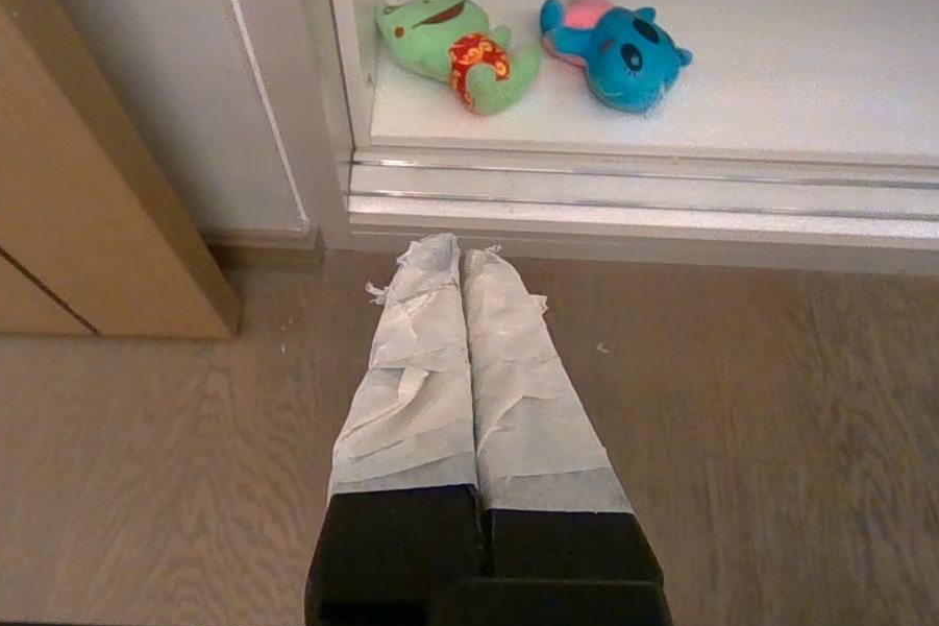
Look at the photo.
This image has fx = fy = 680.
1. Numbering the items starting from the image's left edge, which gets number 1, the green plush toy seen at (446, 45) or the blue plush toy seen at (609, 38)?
the green plush toy
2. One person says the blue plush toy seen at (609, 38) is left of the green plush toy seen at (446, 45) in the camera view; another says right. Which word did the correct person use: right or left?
right
